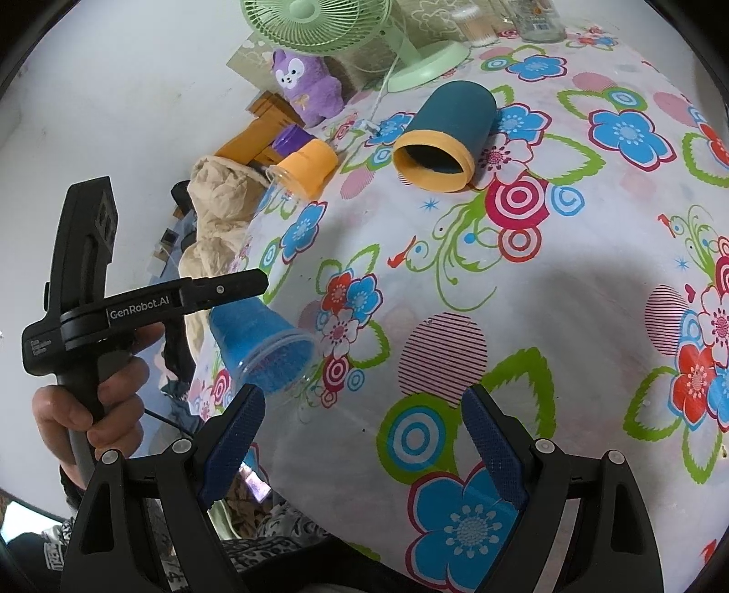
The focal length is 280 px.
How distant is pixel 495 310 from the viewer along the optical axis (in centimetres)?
15.1

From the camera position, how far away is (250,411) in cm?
9.7

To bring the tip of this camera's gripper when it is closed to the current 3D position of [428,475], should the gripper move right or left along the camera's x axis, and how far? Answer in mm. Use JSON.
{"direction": "right", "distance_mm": 37}

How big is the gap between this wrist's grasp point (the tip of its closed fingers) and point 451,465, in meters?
0.068

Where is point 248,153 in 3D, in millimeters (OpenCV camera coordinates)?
(-354, -490, 718)

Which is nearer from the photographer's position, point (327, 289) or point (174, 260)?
point (327, 289)

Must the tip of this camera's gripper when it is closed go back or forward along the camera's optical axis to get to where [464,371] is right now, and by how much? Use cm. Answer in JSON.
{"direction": "forward", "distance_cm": 2.2}

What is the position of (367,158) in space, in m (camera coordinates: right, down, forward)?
(0.006, -0.192, 0.313)

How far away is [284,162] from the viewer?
317mm

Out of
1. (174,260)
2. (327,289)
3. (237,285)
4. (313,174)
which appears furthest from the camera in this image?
(174,260)

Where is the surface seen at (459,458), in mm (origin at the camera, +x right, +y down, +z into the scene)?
(53, 79, 132)

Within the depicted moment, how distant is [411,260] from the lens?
0.208 metres

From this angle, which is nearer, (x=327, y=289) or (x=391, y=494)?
(x=391, y=494)

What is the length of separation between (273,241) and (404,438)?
13.01 inches

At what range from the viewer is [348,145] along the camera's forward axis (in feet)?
1.215

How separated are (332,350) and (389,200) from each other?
148 mm

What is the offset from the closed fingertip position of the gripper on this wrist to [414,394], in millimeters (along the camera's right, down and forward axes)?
(31, 14, 37)

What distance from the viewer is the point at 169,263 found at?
44.99 inches

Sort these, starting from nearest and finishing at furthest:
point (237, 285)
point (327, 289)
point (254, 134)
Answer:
point (237, 285), point (327, 289), point (254, 134)

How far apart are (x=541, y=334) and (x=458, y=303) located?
57mm

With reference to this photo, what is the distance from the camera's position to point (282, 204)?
431 millimetres

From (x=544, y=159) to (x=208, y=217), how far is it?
2.887 feet

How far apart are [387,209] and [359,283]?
77 millimetres

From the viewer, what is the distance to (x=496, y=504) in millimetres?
107

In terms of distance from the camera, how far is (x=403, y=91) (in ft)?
1.138

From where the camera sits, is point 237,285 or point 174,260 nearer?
point 237,285

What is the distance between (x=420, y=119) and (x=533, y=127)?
104 millimetres
